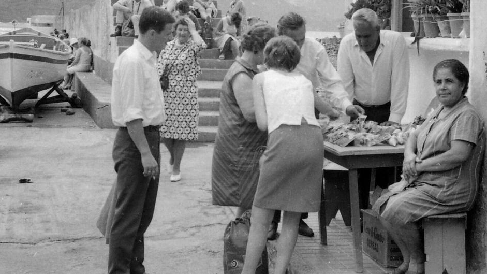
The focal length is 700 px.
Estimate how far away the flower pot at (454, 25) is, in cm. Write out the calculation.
Opposite edges: (453, 13), (458, 37)
Real span ≈ 25.8 cm
Span in pixels = √((458 − 453)² + (37 − 13)²) = 25 px
Distance from the camera = focal length × real span / span in pixels = 700 × 25.8 / 25 = 722.4 cm
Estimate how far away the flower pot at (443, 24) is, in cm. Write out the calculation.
Opposite edges: (441, 15), (446, 37)
Real span ≈ 24.2 cm
Span in pixels = √((446 − 441)² + (37 − 15)²) = 23 px
Distance from the camera = focal length × real span / span in pixels = 700 × 24.2 / 23 = 736.5 cm
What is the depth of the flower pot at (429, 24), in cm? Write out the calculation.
Opposite edges: (429, 14), (432, 37)
Real span ≈ 26.0 cm
Span in pixels = √((432 − 429)² + (37 − 14)²) = 23 px
Distance from the camera = focal length × real span / span in pixels = 700 × 26.0 / 23 = 791.3 cm
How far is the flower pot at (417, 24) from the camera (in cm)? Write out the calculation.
Opposite edges: (419, 14), (421, 38)
Real span ≈ 26.7 cm
Span in pixels = √((421 − 419)² + (38 − 14)²) = 24 px
Distance from the camera = focal length × real span / span in pixels = 700 × 26.7 / 24 = 778.8 cm
